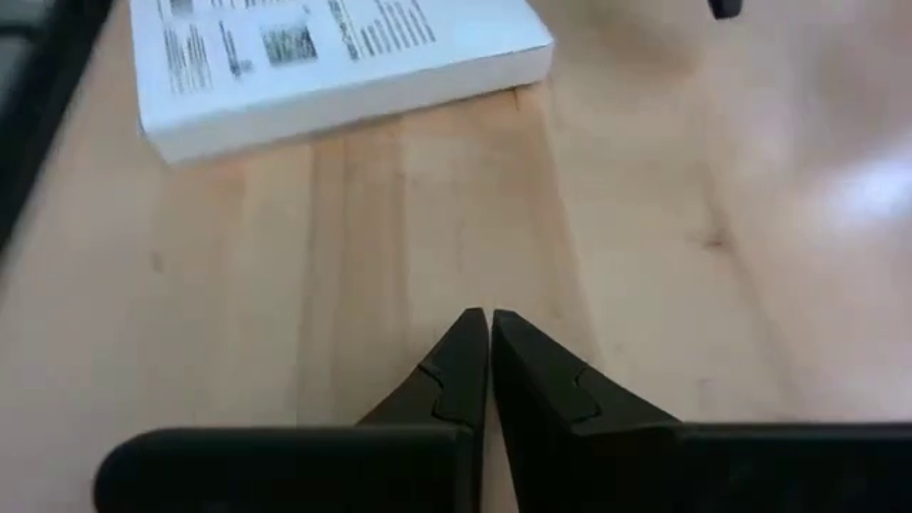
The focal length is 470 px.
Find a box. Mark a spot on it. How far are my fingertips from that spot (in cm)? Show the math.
Where the fingertips would meet: pixel (498, 332), depth: about 10.9 cm
Box: pixel (321, 64), depth: about 13.0 cm
Forward = object depth - fingertip depth = 13.0 - 10.9 = 2.1 cm
Right of the fingertips: about -4.8 cm
Down from the fingertips: about -7.2 cm
Distance = sqrt(forward^2 + right^2 + down^2) = sqrt(2.1^2 + (-4.8)^2 + (-7.2)^2) = 8.9 cm
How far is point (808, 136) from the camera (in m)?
0.144
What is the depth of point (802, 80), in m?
0.156
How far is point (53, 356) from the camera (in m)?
0.104
